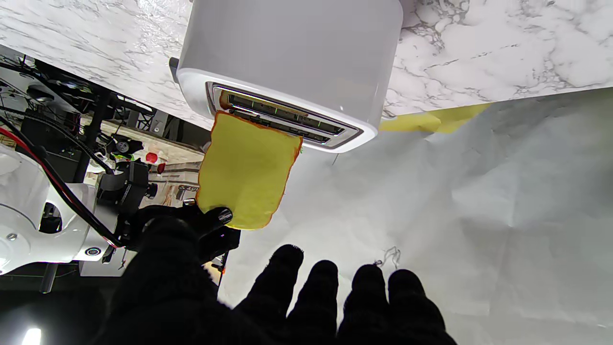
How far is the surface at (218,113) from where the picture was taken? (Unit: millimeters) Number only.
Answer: 299
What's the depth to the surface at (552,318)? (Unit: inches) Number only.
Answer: 20
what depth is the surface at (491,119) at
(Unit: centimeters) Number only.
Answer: 77
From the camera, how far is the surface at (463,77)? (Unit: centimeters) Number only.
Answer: 42
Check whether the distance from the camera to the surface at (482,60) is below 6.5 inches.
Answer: No.
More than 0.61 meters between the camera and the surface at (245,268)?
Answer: Yes.
